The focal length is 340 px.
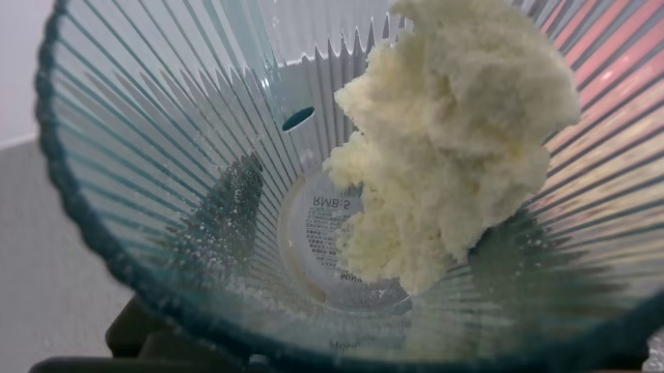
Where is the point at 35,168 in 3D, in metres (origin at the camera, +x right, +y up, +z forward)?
(-0.444, 0.026, 0.508)

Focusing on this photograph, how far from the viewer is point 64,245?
1.403 ft

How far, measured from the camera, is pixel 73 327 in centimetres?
38.1

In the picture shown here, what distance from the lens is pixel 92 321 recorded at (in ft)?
1.214

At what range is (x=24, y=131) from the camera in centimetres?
51.6

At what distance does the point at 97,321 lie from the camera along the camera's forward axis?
367mm

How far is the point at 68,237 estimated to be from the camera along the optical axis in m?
0.428

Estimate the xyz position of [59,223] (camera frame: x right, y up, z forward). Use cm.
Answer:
(-35.7, -5.1, 44.5)

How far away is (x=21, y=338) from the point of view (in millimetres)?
415

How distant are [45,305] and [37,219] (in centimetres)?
13.0

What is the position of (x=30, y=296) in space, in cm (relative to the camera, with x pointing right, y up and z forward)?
(-38.1, -14.4, 42.9)

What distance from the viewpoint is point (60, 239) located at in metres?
0.434

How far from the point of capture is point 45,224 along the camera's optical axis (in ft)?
1.502
